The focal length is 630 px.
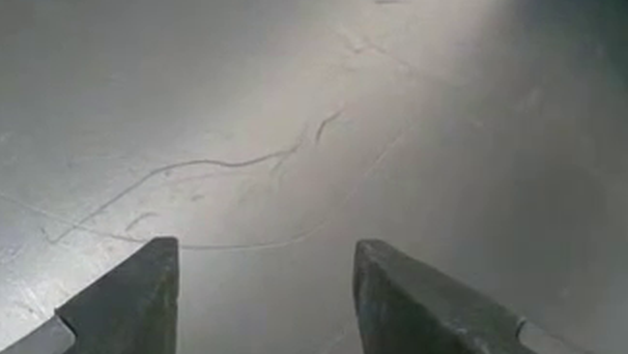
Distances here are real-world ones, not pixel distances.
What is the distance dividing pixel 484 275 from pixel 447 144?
0.064 meters

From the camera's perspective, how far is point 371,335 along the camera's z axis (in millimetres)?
100

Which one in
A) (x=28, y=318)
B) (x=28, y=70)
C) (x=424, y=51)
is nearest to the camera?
(x=28, y=318)

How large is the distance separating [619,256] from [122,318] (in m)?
0.300

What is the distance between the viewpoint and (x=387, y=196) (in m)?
0.295

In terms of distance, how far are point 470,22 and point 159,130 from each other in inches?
7.00

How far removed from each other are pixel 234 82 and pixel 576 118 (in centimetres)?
17.8

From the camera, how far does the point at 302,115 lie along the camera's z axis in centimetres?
29.6

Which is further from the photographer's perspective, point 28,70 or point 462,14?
point 462,14

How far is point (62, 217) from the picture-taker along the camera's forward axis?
246 mm

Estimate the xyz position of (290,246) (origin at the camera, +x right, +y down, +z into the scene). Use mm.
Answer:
(-11, 30, 272)

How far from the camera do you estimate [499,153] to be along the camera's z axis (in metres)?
0.322

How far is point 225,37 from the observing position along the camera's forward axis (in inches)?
11.75

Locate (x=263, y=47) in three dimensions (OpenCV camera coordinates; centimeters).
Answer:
(-2.5, -6.3, 30.3)

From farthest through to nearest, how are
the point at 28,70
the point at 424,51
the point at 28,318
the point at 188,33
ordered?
the point at 424,51 → the point at 188,33 → the point at 28,70 → the point at 28,318

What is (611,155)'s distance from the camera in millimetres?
342

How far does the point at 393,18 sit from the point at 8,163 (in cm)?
20.3

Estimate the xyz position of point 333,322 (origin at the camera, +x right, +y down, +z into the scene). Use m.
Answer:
(0.007, 0.060, 0.268)

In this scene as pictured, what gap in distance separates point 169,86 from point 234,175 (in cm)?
5.2

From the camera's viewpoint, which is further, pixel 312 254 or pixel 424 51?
pixel 424 51

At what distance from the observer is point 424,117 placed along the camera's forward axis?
0.316 metres

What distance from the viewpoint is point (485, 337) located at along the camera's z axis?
7.4 cm

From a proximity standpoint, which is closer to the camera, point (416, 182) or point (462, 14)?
point (416, 182)
